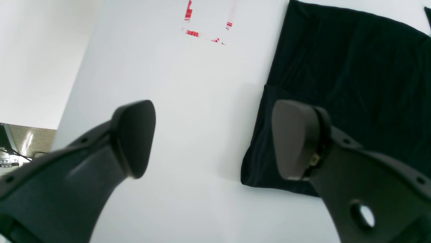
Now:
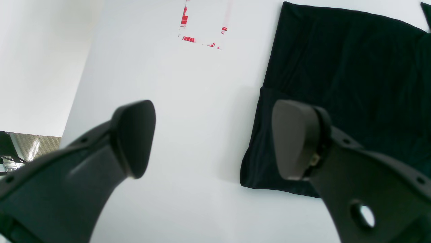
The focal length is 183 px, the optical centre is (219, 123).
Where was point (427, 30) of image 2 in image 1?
[430, 34]
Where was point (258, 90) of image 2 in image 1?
[261, 87]
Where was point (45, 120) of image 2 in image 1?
[41, 112]
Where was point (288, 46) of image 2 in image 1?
[292, 44]
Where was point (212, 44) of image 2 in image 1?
[217, 39]
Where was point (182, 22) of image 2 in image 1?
[186, 15]
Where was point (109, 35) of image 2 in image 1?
[110, 26]
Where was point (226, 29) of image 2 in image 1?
[231, 24]
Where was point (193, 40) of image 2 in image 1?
[197, 35]
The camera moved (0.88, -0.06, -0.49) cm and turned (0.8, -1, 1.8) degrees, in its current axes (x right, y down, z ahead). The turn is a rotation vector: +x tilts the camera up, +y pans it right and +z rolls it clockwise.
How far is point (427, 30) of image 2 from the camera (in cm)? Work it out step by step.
Same point in image 1: (430, 34)
Lens distortion: too large to triangulate
Depth by eye ≈ 35.0 cm
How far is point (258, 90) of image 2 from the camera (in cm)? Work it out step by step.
Same point in image 1: (261, 87)
Lens distortion: small
With the camera's turn undone = (261, 87) rotated by (-0.8, 1, -1.8) degrees = (263, 88)
Parallax in x = 263 - 258 = 5 px, too small to triangulate
Depth by eye ≈ 31.8 cm
